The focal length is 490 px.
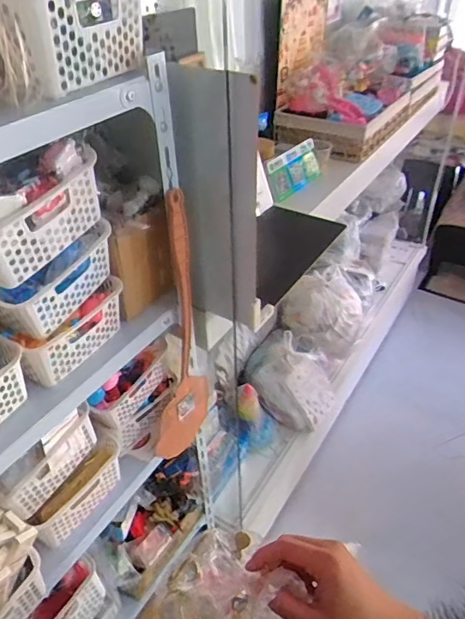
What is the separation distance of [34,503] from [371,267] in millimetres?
1521

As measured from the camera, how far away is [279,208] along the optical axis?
1117 mm

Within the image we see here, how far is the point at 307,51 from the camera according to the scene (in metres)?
1.466

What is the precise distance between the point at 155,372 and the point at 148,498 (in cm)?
33.6

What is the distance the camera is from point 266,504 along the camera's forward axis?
56.46 inches

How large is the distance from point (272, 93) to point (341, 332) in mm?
752

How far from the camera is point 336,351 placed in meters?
1.618

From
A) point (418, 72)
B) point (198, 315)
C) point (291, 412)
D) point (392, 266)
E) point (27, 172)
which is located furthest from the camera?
point (392, 266)

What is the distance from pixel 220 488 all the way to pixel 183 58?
1.046 metres

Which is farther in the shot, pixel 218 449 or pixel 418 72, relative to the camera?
pixel 418 72

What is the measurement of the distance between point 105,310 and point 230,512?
0.833 m

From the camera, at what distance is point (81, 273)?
618mm

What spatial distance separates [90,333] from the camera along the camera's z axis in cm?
68.0

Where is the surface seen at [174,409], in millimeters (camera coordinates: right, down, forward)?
(-106, 183, 897)

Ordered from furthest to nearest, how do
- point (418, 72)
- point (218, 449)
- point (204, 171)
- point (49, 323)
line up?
point (418, 72) > point (218, 449) > point (204, 171) > point (49, 323)

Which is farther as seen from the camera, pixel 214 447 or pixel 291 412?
pixel 291 412

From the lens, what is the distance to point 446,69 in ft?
6.680

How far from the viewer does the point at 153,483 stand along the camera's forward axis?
1.033 m

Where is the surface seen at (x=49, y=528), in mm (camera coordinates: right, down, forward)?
(-283, 338, 754)

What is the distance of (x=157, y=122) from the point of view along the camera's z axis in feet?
2.019

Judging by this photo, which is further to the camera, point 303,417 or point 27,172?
point 303,417

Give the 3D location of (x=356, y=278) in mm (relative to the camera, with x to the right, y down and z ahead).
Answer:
(450, -114, 1774)

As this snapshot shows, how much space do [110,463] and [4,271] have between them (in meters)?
0.418
